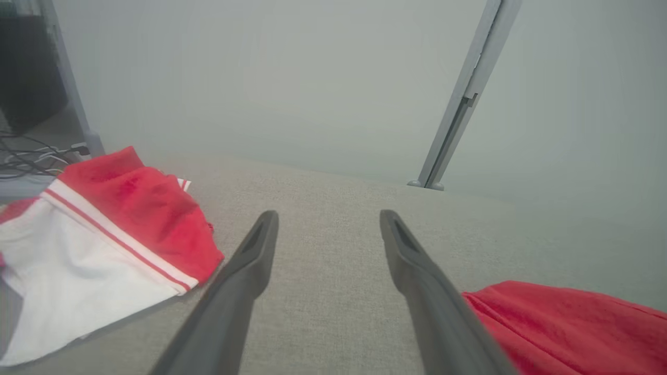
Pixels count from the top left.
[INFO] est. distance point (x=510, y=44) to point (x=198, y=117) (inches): 31
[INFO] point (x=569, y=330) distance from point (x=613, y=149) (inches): 33
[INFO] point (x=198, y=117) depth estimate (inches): 26
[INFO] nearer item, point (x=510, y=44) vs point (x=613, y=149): point (x=510, y=44)
